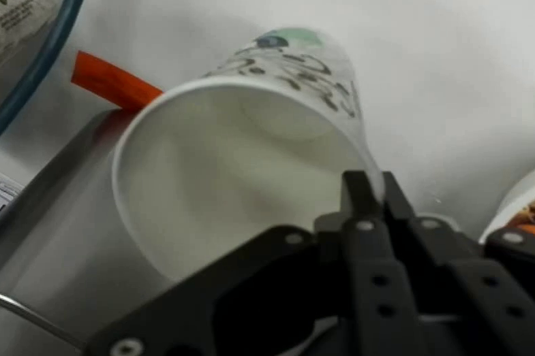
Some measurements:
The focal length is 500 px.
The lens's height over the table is 29.5cm.
